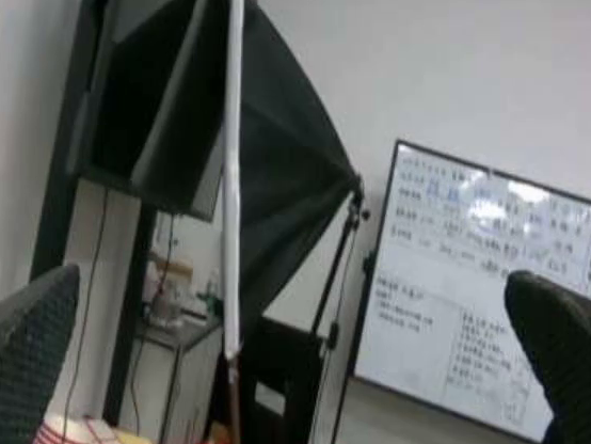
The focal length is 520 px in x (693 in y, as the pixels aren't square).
larger camera distance the spot at column 8, row 259 or the spot at column 106, row 249 - The spot at column 106, row 249.
est. distance the spot at column 217, row 35 to the spot at column 8, row 259 - 0.65 metres.
Euclidean distance the spot at column 106, row 249 to the spot at column 474, row 314 - 1.74 metres.
closer to viewer the spot at column 217, row 35 vs the spot at column 47, row 74 - The spot at column 47, row 74.
estimated depth of the spot at column 301, row 102 - 1.36 metres.
the spot at column 419, row 143 camera depth - 2.62 metres.
the spot at column 474, row 314 range from camera - 2.39 metres.
